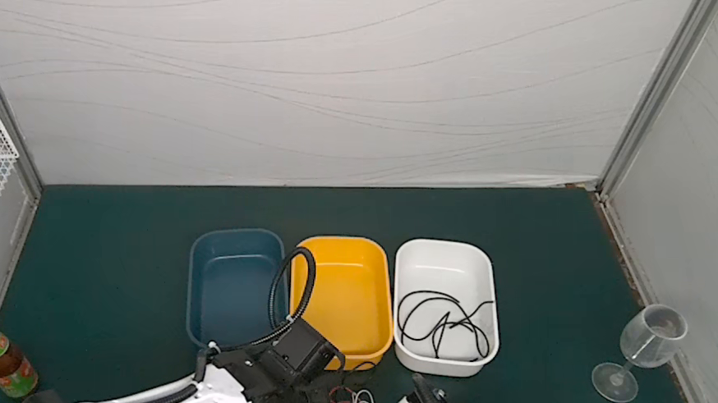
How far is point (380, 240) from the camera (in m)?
1.064
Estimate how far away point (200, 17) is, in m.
0.969
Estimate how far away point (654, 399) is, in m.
0.947
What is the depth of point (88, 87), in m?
1.074
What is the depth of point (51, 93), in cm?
108.5
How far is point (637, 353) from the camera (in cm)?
88.4
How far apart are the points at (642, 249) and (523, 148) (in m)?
0.309
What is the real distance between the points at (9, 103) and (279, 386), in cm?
79.9
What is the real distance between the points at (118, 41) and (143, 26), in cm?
5.2
